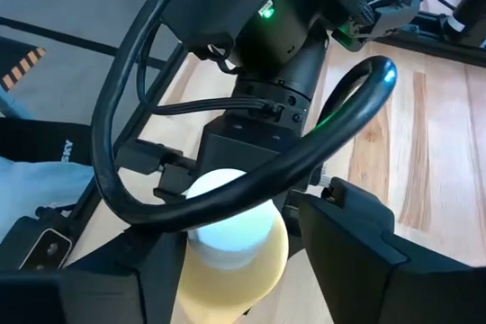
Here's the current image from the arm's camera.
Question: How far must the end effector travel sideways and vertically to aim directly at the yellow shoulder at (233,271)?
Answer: Just 0.3 inches left and 0.6 inches down.

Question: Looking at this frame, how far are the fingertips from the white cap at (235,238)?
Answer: About 0.9 inches from the white cap at (235,238).

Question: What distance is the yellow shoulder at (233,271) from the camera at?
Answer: That's 4.0 inches.

